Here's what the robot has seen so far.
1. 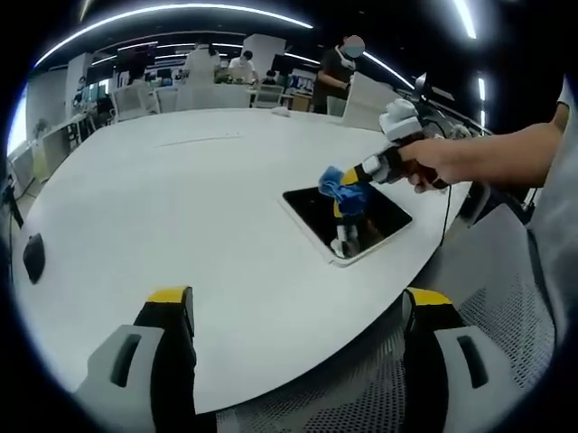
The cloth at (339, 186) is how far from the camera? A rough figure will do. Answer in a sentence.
Relative to the camera, the cloth at (339, 186) sits at a depth of 349 mm.
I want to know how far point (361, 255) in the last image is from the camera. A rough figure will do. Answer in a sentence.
From the lens, point (361, 255) in the last image is about 259 mm away.
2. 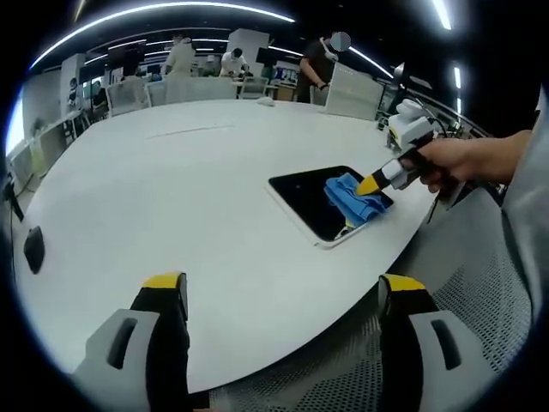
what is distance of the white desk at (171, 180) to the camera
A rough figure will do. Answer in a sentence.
From the lens, the white desk at (171, 180) is about 298 mm away.
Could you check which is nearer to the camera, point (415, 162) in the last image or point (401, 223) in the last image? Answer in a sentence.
Of the two, point (415, 162) in the last image and point (401, 223) in the last image, the one nearest the camera is point (415, 162) in the last image.
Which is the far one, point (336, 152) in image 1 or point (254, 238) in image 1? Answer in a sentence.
From the camera's viewpoint, the farther of point (336, 152) in image 1 and point (254, 238) in image 1 is point (336, 152) in image 1.
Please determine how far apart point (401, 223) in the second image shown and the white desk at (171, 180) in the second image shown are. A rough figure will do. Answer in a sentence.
The distance from point (401, 223) in the second image shown to the white desk at (171, 180) in the second image shown is 460 mm.
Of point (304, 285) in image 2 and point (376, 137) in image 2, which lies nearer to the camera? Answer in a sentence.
Of point (304, 285) in image 2 and point (376, 137) in image 2, the shallower in depth is point (304, 285) in image 2.
